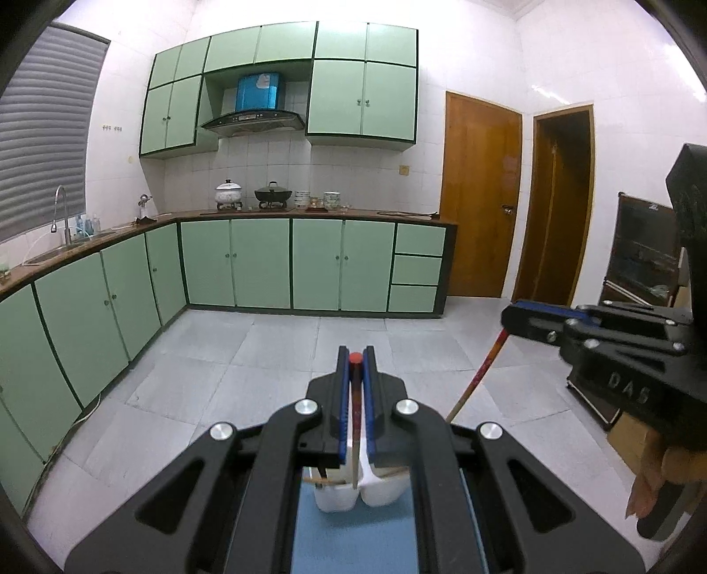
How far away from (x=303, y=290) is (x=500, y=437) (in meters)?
1.996

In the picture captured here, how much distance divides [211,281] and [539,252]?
3168mm

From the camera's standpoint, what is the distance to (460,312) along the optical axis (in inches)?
91.09

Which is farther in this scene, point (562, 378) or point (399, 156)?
point (399, 156)

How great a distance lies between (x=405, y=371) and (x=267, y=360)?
2.654ft

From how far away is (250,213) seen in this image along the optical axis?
70.52 inches

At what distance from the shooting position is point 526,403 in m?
1.197

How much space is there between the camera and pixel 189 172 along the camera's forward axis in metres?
2.091

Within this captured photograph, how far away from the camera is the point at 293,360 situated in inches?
60.38

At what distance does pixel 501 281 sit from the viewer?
2.674 m

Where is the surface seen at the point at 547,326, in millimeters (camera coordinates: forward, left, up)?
(112, -98, -19)

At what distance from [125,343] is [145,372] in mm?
211

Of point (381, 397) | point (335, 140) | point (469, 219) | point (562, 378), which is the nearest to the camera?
point (381, 397)

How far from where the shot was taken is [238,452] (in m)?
0.063

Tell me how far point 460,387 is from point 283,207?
1785mm

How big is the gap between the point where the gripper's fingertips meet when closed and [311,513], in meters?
0.384

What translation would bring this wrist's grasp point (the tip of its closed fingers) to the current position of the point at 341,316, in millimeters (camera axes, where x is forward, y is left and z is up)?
(1980, 104, -177)

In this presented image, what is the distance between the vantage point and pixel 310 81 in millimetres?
1524

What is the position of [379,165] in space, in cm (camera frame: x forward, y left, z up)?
(220.1, -21.1, 108.5)

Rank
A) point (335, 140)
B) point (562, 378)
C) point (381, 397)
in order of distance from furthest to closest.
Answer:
point (335, 140), point (562, 378), point (381, 397)

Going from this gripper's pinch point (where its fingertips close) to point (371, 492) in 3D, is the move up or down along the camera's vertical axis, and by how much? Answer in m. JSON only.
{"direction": "down", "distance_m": 0.262}

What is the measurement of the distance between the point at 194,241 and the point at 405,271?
1649 millimetres

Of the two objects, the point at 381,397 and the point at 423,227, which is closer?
the point at 381,397

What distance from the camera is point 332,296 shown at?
2.042m

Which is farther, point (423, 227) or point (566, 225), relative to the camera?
point (566, 225)

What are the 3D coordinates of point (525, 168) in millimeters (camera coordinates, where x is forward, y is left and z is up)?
(2184, -1743, 1239)

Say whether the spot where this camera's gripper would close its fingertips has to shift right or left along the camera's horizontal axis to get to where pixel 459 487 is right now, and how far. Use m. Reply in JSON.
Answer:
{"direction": "right", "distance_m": 0.025}
